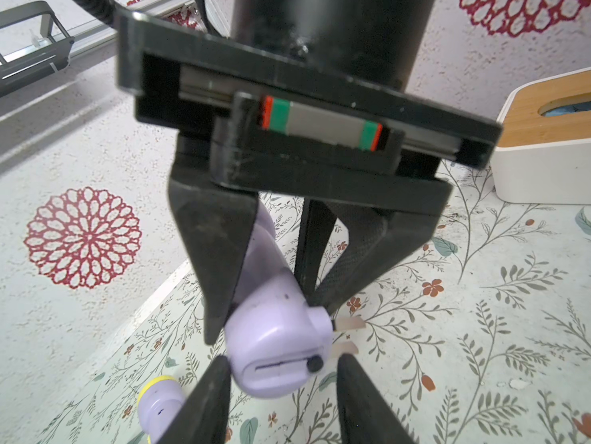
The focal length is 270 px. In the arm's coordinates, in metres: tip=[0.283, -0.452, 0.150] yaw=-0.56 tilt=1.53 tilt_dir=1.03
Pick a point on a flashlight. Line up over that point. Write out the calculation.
Flashlight: pixel (269, 310)
Where the gripper would land: (288, 367)
Error right in the image ~ 0.003 m
Error up in the image ~ 0.008 m
Image right, in the arm's axes = (cos(yaw), sin(yaw)) = (cos(-0.56), sin(-0.56)) = (0.847, -0.531)
Image up, in the arm's axes = (-sin(yaw), cos(yaw)) = (0.531, 0.847)
Move = error right * image right + error up * image up = 0.003 * (0.847, -0.531) + 0.008 * (0.531, 0.847) = (0.007, 0.005) m
New position = tip + move = (0.283, -0.452) + (0.007, 0.005) = (0.290, -0.447) m
Distance to move = sqrt(0.007**2 + 0.005**2) = 0.009 m
Lined up before moving (within 0.02 m)? 0.009 < 0.02, so yes
